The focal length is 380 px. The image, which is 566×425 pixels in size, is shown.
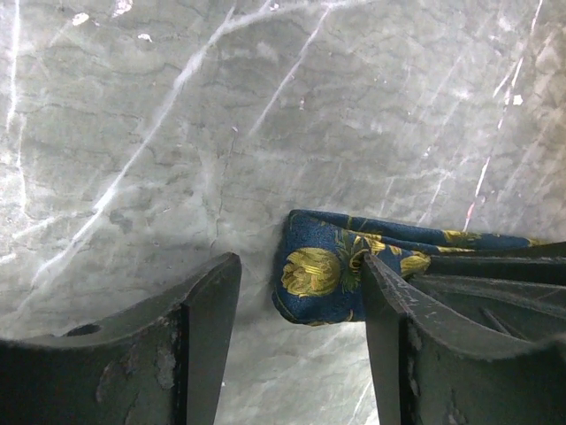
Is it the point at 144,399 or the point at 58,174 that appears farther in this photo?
the point at 58,174

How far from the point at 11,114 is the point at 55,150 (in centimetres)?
1.4

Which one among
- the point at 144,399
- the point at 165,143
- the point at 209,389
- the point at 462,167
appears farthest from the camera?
the point at 462,167

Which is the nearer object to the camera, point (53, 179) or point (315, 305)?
point (53, 179)

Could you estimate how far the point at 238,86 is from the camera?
0.140 metres

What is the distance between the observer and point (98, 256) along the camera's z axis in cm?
13.3

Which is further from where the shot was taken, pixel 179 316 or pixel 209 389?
pixel 209 389

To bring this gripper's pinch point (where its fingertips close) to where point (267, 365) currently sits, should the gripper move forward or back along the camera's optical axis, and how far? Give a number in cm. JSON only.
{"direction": "forward", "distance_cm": 2.6}

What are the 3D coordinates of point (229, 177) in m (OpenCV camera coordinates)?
(-0.020, -0.013, 0.147)

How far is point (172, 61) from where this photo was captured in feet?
0.423

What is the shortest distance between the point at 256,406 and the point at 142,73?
14.8cm

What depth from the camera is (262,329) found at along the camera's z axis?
16.9 centimetres

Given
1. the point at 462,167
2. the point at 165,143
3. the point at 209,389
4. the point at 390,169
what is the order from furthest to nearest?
the point at 462,167
the point at 390,169
the point at 165,143
the point at 209,389

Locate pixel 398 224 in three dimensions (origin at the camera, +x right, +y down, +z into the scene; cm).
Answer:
(5.9, 0.6, 18.9)

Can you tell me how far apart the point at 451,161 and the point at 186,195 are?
0.139 metres

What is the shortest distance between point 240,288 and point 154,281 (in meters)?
0.033

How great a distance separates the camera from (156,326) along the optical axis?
0.259 feet

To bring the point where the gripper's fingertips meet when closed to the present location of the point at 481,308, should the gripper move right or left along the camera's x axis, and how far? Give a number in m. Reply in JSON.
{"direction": "right", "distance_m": 0.078}

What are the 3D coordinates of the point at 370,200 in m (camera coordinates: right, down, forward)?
(0.042, -0.006, 0.179)

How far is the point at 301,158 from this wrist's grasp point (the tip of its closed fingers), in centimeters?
4.1

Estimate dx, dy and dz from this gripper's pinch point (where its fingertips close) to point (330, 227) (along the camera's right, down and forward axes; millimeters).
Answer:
(13, -12, 6)

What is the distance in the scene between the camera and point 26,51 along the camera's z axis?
0.112m

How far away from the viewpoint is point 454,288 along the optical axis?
16.0cm

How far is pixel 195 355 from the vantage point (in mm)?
97

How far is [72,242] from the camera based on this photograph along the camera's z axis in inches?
5.07

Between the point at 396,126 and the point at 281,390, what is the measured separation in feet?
0.450

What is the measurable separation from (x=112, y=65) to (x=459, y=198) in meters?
0.178
